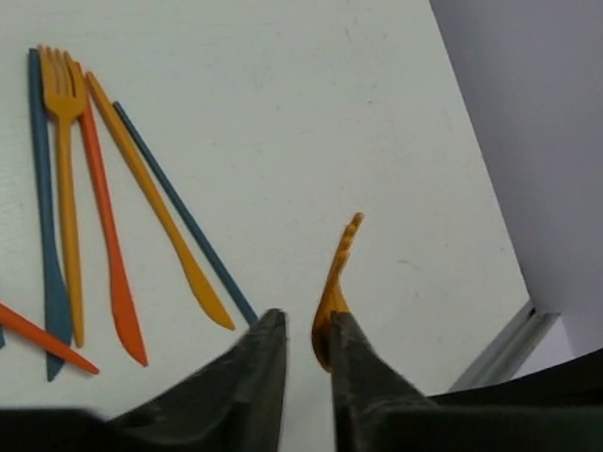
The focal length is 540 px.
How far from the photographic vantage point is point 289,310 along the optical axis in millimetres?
417

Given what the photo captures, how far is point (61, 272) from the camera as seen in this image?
310 millimetres

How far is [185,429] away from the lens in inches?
2.69

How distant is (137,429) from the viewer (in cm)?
7.0

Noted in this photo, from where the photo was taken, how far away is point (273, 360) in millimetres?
111

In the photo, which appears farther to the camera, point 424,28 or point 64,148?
point 424,28

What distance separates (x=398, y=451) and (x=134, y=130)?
1.162 feet

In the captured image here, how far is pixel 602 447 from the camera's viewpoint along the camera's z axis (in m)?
0.031

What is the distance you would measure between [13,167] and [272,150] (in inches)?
7.58

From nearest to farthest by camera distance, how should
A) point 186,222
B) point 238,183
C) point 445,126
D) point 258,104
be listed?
point 186,222 < point 238,183 < point 258,104 < point 445,126

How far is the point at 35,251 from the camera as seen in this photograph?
11.97 inches

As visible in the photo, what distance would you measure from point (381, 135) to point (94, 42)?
0.285 meters

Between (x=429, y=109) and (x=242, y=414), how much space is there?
1.914 ft

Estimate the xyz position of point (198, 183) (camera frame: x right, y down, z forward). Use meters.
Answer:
(-0.072, -0.029, 0.385)

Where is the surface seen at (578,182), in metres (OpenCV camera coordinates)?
(0.354, -0.056, 0.676)

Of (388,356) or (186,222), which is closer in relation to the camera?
(186,222)

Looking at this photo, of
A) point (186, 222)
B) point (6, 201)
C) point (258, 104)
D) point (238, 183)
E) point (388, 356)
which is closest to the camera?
point (6, 201)

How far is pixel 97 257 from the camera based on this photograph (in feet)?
1.071

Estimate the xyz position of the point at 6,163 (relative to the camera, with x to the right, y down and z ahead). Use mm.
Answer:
(-161, -34, 304)

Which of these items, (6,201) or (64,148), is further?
(64,148)

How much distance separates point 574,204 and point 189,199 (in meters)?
0.530

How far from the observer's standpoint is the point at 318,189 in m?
0.467

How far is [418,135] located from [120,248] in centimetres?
36.5
